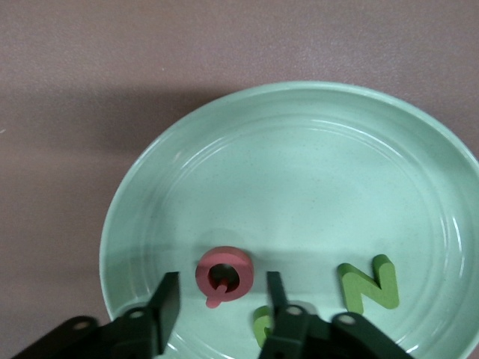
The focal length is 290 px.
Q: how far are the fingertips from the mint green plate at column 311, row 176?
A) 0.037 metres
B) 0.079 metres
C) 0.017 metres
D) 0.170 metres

B

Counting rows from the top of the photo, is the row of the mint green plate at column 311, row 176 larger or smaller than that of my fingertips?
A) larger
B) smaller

B

